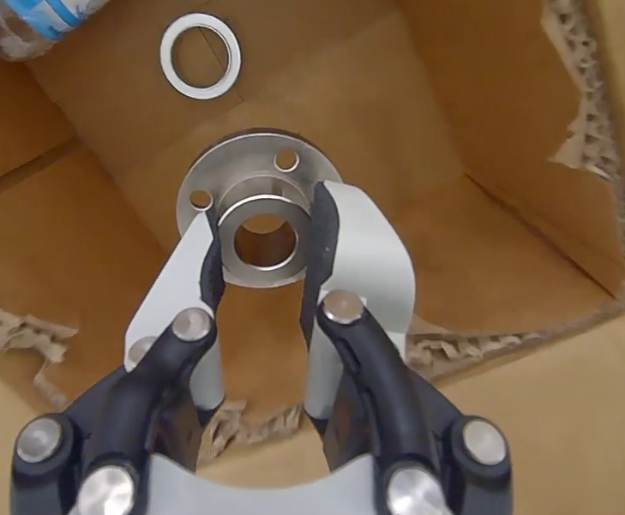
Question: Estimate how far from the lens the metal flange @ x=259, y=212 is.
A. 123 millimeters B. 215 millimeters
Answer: A

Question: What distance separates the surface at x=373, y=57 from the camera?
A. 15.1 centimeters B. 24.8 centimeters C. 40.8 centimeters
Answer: B

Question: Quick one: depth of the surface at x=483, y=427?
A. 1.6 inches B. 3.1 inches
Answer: B

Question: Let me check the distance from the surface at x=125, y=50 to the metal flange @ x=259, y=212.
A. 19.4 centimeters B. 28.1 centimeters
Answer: A

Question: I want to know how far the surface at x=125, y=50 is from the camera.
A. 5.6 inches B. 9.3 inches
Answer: B

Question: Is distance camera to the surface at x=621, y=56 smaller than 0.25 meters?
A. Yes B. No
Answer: A

